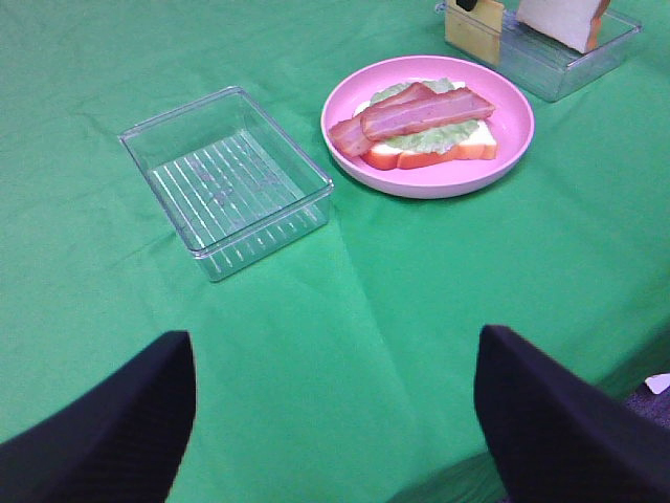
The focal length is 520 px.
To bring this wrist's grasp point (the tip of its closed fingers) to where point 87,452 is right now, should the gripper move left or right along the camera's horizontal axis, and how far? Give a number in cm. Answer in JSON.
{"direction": "left", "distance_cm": 3.3}

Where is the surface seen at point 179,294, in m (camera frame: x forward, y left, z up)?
(0.437, 0.130, -0.056)

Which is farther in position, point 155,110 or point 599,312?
point 155,110

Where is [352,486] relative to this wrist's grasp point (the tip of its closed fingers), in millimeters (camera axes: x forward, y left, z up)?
(212, -12, -133)

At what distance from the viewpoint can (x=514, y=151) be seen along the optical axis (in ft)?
1.643

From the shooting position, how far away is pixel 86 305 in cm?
43.6

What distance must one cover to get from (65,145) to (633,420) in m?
0.617

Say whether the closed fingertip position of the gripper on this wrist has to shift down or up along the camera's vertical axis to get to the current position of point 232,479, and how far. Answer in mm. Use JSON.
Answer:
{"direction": "down", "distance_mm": 132}

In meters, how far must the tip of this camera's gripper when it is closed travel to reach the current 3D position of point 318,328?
0.290

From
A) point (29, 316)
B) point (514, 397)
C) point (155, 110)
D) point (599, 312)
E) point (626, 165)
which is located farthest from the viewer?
point (155, 110)

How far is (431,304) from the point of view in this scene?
16.36 inches

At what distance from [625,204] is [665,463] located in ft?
1.520

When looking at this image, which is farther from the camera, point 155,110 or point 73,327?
point 155,110

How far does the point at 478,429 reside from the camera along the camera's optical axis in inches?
13.90

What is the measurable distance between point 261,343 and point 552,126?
37.6 centimetres

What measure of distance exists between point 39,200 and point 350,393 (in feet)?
1.221

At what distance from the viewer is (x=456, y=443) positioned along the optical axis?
348 mm

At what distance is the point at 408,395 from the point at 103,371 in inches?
9.07

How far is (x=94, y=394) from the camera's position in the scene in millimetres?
88

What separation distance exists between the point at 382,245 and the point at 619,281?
192mm

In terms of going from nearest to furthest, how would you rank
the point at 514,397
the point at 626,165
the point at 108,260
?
the point at 514,397
the point at 108,260
the point at 626,165

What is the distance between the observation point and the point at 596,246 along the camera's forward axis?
443 mm

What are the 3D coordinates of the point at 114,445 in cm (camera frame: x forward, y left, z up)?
(8.0, 3.3, -3.3)

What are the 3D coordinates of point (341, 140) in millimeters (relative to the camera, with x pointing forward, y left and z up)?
(508, -9, 86)

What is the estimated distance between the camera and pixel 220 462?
0.347 metres

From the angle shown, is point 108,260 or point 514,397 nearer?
point 514,397

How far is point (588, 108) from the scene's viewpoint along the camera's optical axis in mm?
561
